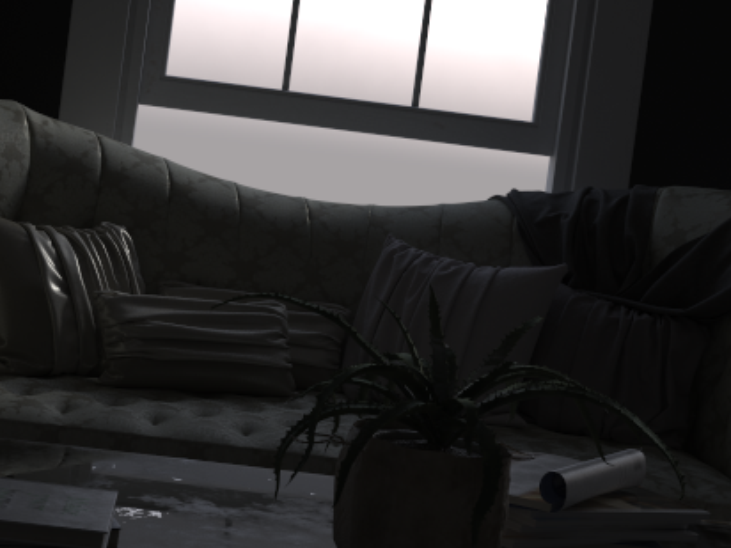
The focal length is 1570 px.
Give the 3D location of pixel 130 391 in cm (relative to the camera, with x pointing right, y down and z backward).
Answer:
(-58, 29, -387)

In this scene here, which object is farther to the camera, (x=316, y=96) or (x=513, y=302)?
(x=316, y=96)

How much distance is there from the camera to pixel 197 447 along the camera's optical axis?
353 centimetres

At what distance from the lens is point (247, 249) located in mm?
4460

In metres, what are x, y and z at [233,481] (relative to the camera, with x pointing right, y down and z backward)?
(-0.21, 0.32, -2.47)

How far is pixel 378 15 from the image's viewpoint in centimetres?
510

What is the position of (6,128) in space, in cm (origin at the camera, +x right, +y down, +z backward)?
(-98, -40, -425)

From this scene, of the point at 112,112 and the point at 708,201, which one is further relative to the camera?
the point at 112,112

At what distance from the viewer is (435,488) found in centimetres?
187

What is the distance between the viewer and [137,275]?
4275mm

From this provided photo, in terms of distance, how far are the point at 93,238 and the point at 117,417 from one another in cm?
77

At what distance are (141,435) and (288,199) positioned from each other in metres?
1.27

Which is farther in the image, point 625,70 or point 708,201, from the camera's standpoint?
point 625,70

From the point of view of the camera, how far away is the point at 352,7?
5091mm

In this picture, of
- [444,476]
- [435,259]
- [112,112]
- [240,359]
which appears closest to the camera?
[444,476]

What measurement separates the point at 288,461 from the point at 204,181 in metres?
1.25

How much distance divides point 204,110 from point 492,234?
109 centimetres

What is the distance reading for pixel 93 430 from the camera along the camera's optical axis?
3516 millimetres

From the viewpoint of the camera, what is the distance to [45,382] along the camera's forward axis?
3.84 metres

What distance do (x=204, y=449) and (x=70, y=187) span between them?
112 centimetres

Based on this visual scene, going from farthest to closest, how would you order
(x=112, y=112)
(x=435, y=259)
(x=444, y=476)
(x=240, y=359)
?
(x=112, y=112)
(x=435, y=259)
(x=240, y=359)
(x=444, y=476)

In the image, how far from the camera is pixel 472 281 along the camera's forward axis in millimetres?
4220
